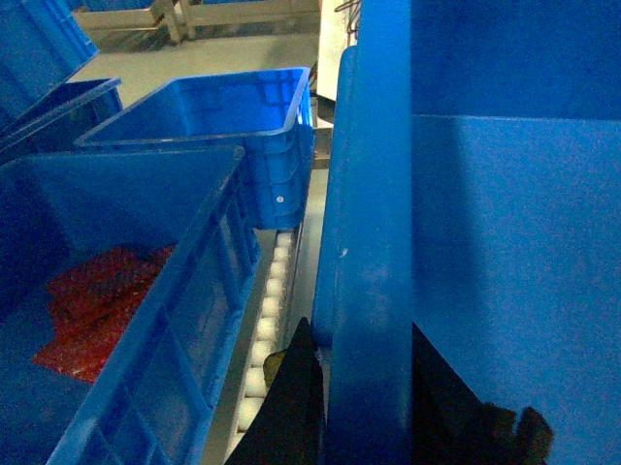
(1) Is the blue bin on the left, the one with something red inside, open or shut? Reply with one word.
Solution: Open
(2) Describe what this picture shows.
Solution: Several blue plastic bins are seen from a wrist or hand-held camera, with a crumpled red item in the left one, a row of pale rollers between the bins, and dark gripper parts at the bottom edge.
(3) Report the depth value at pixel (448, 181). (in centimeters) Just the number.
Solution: 26.8
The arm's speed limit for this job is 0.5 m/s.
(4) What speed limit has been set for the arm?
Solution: The arm's speed limit is 0.5 m/s.
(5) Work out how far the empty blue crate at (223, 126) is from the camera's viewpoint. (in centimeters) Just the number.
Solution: 93.0
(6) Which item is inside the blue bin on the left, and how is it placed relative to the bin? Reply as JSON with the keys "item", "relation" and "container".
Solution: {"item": "crumpled red item", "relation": "in", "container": "blue bin on the left"}
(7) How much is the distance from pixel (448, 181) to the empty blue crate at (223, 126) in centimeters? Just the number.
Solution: 77.0
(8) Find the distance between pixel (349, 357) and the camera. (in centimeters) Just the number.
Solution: 7.4
